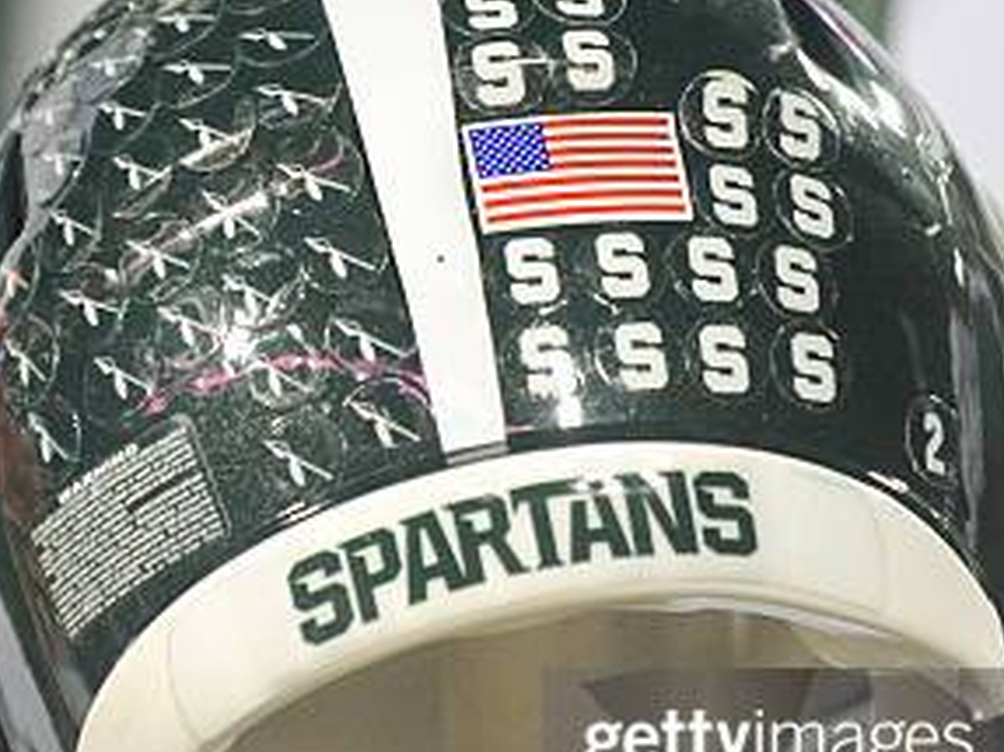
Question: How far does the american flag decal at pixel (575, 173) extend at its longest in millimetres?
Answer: 46mm

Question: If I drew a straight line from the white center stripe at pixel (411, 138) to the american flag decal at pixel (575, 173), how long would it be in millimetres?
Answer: 37mm

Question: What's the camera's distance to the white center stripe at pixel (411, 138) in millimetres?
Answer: 956mm

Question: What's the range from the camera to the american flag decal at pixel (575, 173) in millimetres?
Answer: 946mm

